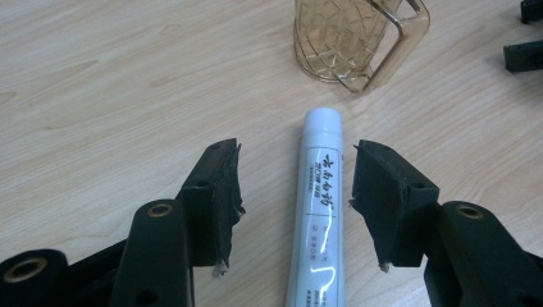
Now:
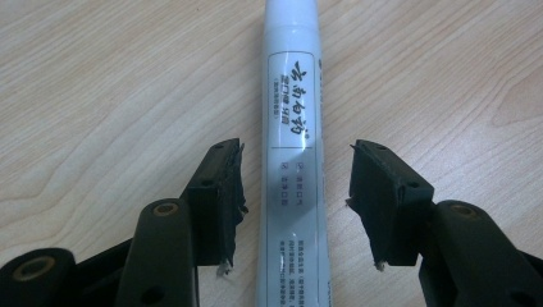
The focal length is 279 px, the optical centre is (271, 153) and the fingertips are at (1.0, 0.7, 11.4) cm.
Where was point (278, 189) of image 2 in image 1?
[308, 246]
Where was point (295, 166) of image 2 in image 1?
[322, 229]
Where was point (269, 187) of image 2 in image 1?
[301, 244]
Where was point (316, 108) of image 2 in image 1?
[339, 188]
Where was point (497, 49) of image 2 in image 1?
[472, 159]
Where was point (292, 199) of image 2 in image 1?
[319, 255]
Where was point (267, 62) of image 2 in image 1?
[305, 152]
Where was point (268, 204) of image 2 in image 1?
[299, 257]
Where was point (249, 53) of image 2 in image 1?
[288, 145]
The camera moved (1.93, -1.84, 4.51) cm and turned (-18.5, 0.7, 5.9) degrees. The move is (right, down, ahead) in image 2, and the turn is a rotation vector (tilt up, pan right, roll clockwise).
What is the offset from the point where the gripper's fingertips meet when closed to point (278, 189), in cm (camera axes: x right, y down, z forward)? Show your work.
Same point in image 1: (308, 246)
Lens distortion: small
With the camera's turn undone = (308, 246) rotated by (18.5, -0.7, -5.9) degrees = (307, 149)
Parallax in y = 149 - 189 = -40 px
Pixels from centre = 149 - 153 = -4 px
Depth = (focal length * move down - pixels from centre * move ahead) / parallax = (279 * (-1.84) - (-4) * 4.51) / (-40) = (-513.36 - (-18.04)) / (-40) = -495.32 / (-40) = 12.4 cm
Right of the camera = (x - centre x) * depth / focal length = (278 - 271) * 12.4 / 279 = 0.3 cm
Down from the camera = (y - centre y) * depth / focal length = (189 - 153) * 12.4 / 279 = 1.6 cm
From the fingertips = (right, down, depth) - fingertips = (0.3, 1.6, 12.4) - (1.0, 0.7, 11.4) = (-0.7, 0.9, 1.0) cm
Between the fingers? maybe
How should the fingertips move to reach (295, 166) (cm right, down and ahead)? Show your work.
Same point in image 1: (322, 229)
Lens distortion: small
With the camera's turn undone = (322, 229) rotated by (18.5, -0.7, -5.9) degrees = (320, 132)
Parallax in y = 132 - 166 = -34 px
Pixels from centre = 132 - 153 = -21 px
Depth = (focal length * move down - pixels from centre * move ahead) / parallax = (279 * (-1.84) - (-21) * 4.51) / (-34) = (-513.36 - (-94.71)) / (-34) = -418.65 / (-34) = 12.3 cm
Right of the camera = (x - centre x) * depth / focal length = (295 - 271) * 12.3 / 279 = 1.1 cm
Down from the camera = (y - centre y) * depth / focal length = (166 - 153) * 12.3 / 279 = 0.6 cm
From the fingertips = (right, down, depth) - fingertips = (1.1, 0.6, 12.3) - (1.0, 0.7, 11.4) = (0.1, -0.1, 0.9) cm
Between the fingers? maybe
